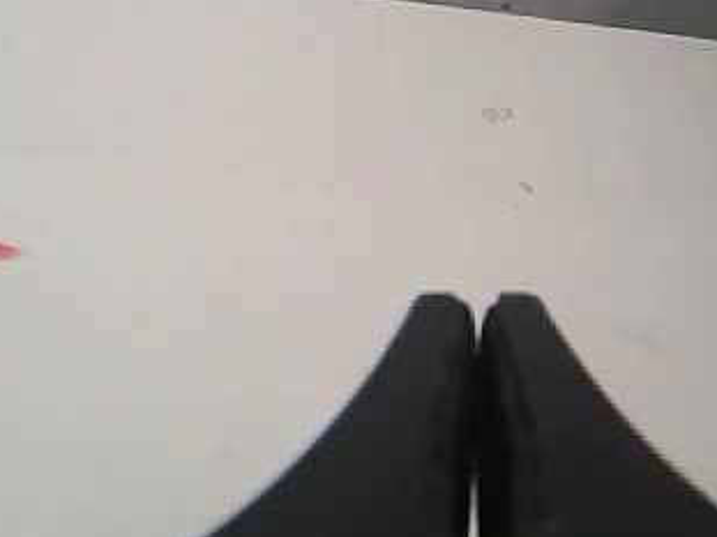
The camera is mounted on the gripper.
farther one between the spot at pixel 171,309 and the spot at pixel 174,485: The spot at pixel 171,309.
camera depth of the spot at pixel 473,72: 62 cm.
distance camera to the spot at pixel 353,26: 65 cm.
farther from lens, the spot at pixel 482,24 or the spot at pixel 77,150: The spot at pixel 482,24.
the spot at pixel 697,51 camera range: 67 cm.
